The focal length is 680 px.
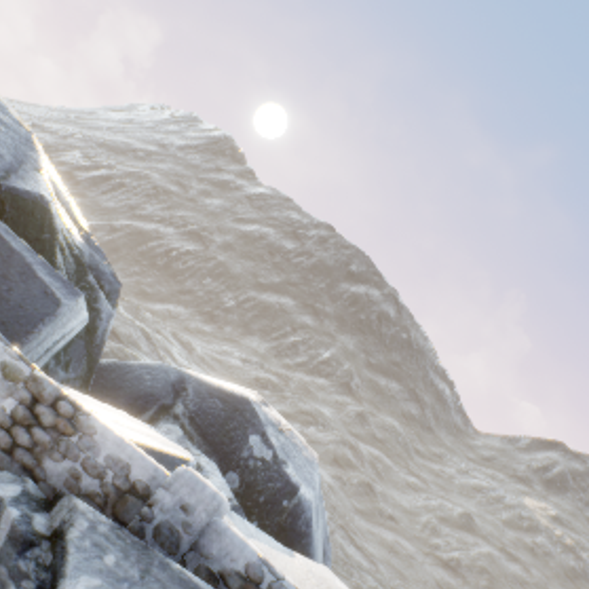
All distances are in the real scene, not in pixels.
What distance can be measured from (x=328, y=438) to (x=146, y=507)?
5306 cm

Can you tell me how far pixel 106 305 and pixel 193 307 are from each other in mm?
62653

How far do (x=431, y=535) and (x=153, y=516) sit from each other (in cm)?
5261

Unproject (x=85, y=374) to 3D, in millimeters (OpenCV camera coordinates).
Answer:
(-5592, 2165, 18274)

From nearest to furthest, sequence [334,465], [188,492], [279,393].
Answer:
[188,492] → [334,465] → [279,393]

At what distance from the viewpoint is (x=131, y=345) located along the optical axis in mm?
38674

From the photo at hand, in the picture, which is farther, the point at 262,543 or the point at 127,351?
the point at 127,351

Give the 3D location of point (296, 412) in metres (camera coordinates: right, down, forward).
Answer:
(0.24, 10.91, 62.29)

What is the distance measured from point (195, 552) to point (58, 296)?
6.64 m

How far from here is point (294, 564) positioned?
13571 millimetres

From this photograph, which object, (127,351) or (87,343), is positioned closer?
(87,343)

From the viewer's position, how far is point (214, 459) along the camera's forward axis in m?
17.6

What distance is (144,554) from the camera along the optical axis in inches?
287

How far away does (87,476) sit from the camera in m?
8.45

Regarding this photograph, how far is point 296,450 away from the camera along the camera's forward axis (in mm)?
19029

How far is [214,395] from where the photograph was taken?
18883mm

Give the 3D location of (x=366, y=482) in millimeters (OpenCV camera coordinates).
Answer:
(5886, 15330, 55182)

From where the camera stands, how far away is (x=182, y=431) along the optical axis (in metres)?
17.2

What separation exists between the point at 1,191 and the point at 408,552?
43.1 m

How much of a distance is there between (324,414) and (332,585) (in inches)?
2056

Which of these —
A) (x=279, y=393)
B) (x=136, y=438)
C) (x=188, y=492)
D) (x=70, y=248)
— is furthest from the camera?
(x=279, y=393)

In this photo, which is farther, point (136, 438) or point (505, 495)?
point (505, 495)

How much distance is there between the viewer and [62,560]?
281 inches
